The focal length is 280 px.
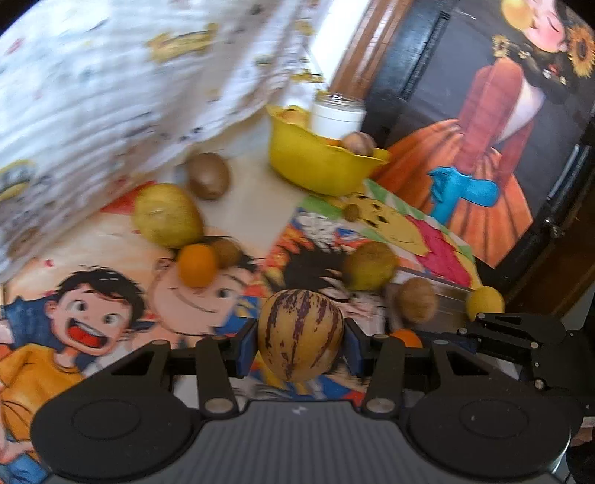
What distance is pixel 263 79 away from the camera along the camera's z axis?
11.89 inches

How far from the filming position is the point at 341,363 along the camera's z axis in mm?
212

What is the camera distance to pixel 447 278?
0.41m

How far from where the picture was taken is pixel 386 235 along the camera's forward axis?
42.8 cm

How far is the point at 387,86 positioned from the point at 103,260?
0.76 meters

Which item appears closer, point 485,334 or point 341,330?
point 341,330

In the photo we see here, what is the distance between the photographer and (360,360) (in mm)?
101

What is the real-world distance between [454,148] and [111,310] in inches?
33.42

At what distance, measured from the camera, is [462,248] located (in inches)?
21.23

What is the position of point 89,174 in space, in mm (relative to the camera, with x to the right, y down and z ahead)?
(-132, -52, 130)

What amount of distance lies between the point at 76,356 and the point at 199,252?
0.12 metres

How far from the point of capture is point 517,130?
22.25 inches

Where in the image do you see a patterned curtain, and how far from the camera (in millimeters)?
(112, 93), 106 millimeters

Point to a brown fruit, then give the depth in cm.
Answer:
(417, 300), 26.1 cm

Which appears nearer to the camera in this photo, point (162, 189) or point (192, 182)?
point (162, 189)

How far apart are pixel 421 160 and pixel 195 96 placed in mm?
687

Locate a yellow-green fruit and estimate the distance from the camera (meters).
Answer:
[167,214], 0.201 meters

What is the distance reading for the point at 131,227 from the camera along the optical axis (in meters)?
0.22

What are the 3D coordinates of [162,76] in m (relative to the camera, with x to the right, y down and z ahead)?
(-0.089, -0.118, 0.134)

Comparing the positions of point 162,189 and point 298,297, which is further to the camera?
point 162,189

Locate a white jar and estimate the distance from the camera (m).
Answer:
(338, 115), 0.353 m

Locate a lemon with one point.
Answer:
(485,303)

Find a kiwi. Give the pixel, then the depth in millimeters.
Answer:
[208, 175], 289 millimeters
